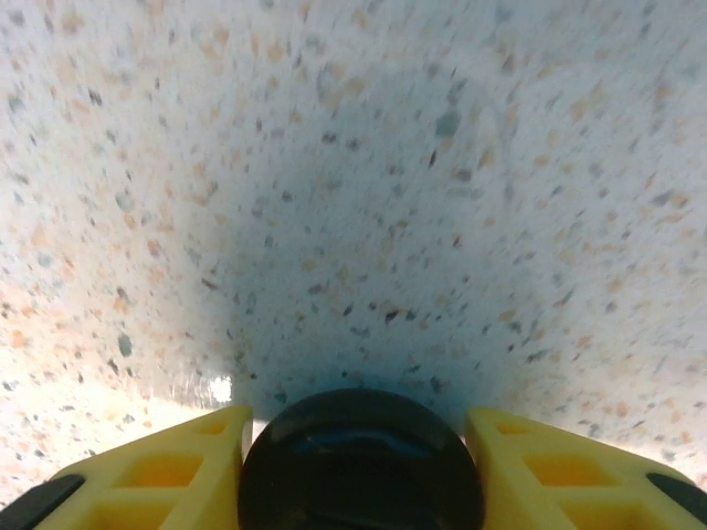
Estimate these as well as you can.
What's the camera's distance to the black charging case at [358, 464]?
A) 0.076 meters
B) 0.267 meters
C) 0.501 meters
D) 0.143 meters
A) 0.076 meters
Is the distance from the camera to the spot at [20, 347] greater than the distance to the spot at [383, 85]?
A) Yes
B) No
A) Yes
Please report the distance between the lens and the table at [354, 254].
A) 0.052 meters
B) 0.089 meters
B) 0.089 meters
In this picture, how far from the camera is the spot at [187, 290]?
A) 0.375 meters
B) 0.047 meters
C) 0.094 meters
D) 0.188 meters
C) 0.094 meters
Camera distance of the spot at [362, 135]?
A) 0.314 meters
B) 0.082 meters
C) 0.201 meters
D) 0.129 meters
B) 0.082 meters
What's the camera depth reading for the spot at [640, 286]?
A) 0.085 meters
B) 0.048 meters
A) 0.085 meters
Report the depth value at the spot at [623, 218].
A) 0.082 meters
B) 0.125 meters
A) 0.082 meters
